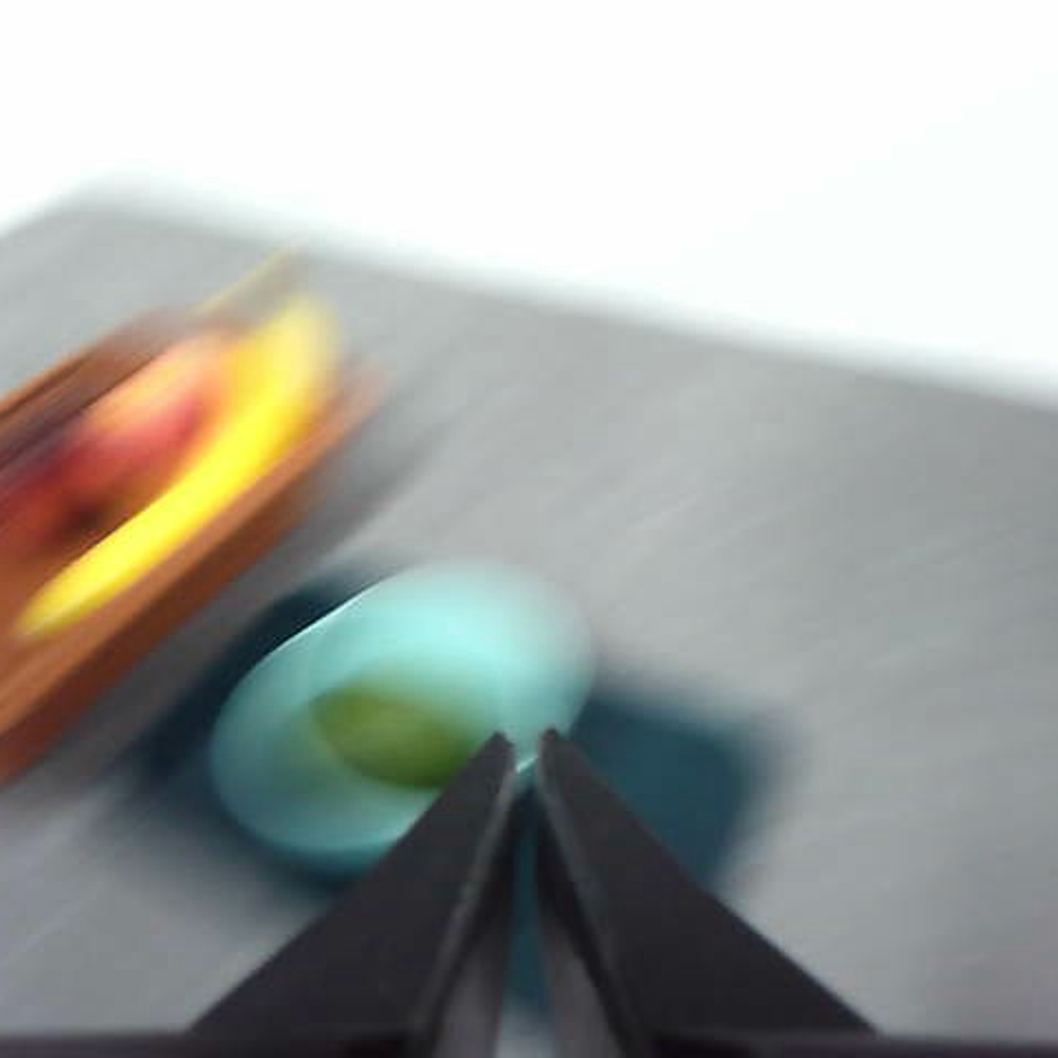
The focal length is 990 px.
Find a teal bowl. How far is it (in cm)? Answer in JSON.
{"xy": [322, 765], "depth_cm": 39.9}
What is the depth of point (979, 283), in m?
0.630
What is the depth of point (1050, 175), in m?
0.577
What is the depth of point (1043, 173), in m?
0.578
